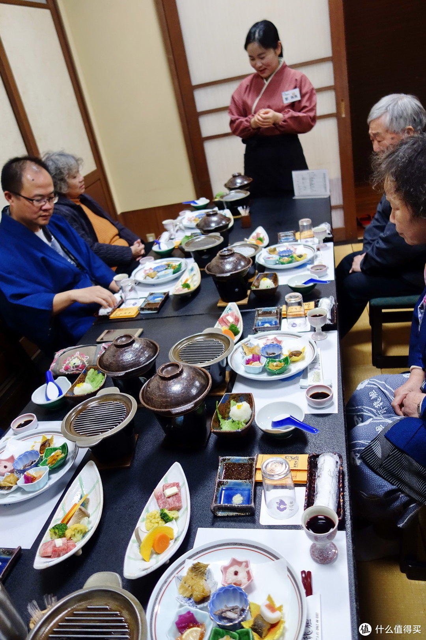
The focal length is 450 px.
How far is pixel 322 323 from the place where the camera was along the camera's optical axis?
1.68m

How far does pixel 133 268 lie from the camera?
3.39m

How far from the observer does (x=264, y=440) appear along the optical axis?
133 cm

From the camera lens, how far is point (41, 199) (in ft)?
7.57

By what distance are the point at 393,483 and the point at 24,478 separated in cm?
107

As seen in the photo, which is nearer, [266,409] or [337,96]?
[266,409]

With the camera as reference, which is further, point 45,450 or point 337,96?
point 337,96

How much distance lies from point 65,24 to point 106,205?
1774 millimetres

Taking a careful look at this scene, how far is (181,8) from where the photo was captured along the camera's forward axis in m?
4.33

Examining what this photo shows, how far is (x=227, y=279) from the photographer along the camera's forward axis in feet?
6.64

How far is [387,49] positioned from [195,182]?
3.08 metres

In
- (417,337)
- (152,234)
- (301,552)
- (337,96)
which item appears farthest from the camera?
(152,234)

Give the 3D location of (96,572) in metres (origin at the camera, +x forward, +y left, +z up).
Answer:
(1.05, 0.27, -0.58)

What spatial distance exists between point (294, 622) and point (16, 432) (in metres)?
1.11

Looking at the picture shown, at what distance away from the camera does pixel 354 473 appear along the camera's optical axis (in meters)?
1.53

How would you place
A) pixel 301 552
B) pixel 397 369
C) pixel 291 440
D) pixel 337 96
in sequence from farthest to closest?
pixel 337 96
pixel 397 369
pixel 291 440
pixel 301 552

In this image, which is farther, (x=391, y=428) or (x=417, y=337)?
(x=417, y=337)

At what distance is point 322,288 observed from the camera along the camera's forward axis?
2.11 m

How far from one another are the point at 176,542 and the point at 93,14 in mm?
5037

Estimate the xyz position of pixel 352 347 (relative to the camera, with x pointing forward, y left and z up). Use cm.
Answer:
(301, -92, -18)

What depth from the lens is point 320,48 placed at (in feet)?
14.0

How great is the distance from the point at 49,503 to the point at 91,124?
15.0ft

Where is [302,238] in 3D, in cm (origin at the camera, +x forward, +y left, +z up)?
(264, -52, 47)
